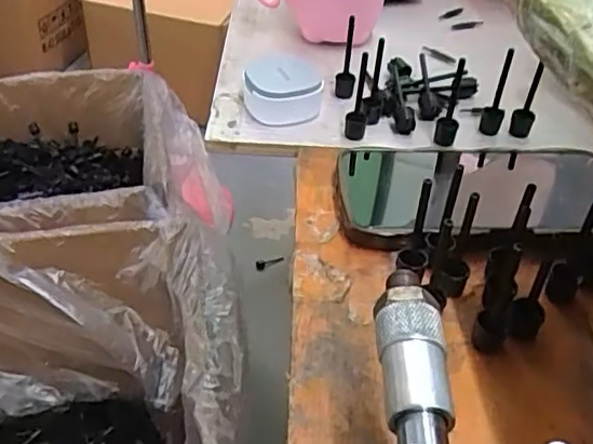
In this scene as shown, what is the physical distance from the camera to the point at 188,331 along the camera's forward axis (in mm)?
634

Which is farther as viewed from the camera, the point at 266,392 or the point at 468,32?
the point at 266,392

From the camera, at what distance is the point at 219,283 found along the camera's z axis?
67.4 cm

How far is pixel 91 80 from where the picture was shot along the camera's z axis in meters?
0.975

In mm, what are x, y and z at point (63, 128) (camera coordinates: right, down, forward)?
(-389, -156, 1029)

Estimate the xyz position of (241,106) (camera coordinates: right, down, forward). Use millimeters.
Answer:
(-41, -85, 457)

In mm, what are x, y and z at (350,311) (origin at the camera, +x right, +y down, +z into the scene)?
(27, 44, 323)

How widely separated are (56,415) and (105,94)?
1.597 ft

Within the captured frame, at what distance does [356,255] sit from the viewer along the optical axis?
352mm

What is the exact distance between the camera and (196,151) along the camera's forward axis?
1.089 metres

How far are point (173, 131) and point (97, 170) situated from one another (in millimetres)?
143

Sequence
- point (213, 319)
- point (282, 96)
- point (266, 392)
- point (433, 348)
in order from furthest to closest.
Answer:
point (266, 392) > point (213, 319) > point (282, 96) > point (433, 348)

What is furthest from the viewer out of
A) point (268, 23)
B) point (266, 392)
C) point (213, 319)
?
point (266, 392)

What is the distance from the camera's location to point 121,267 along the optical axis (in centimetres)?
76.0

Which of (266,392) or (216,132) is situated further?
(266,392)

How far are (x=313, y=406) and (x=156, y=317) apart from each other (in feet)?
1.705

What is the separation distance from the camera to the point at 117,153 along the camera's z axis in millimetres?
1052

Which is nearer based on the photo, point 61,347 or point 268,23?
point 268,23

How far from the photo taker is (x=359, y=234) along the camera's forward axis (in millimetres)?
352

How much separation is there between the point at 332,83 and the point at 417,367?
30.6cm

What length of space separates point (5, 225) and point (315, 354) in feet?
1.836

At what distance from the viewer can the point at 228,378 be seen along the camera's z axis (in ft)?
1.939

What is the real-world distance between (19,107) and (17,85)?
4.1cm
